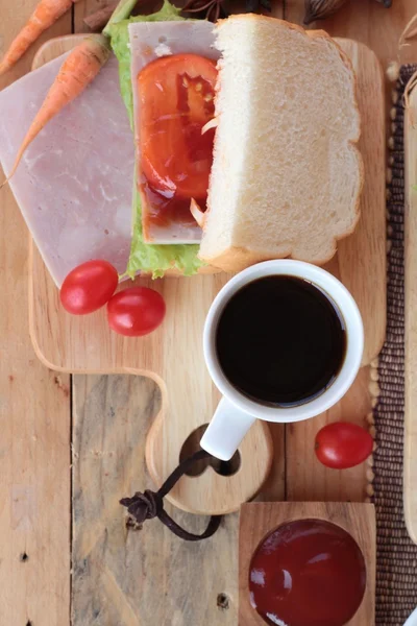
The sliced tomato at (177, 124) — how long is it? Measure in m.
Around 0.070 m long.
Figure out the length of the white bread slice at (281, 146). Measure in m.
Probably 0.109 m.
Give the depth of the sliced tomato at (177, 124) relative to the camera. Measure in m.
Around 0.536 m.
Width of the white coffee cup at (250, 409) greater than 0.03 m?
Yes.
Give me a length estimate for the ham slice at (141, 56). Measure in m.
I'd say 0.109 m.
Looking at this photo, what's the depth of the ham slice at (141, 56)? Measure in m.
It's 0.546 m away.
